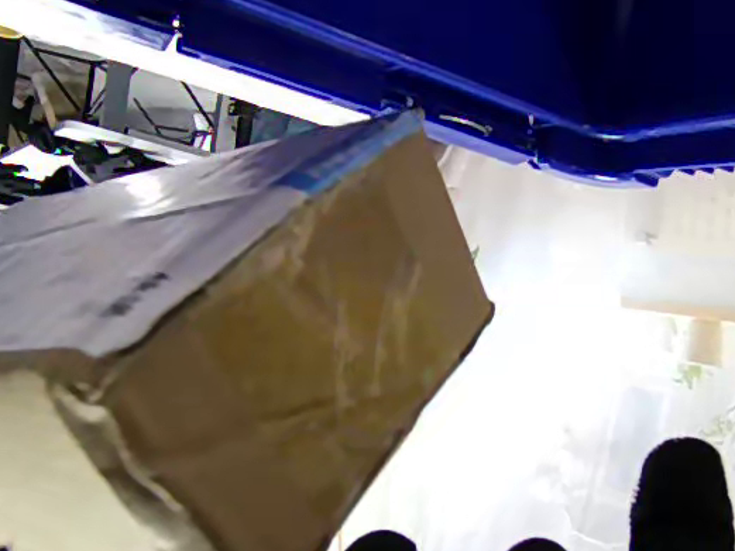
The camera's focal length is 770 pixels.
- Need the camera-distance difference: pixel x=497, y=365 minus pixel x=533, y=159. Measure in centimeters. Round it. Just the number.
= 42
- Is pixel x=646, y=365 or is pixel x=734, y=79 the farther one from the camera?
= pixel x=646, y=365
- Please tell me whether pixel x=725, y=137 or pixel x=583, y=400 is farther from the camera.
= pixel x=583, y=400
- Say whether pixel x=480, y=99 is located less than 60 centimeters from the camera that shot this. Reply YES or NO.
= YES
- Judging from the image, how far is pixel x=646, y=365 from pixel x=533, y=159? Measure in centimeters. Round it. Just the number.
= 39
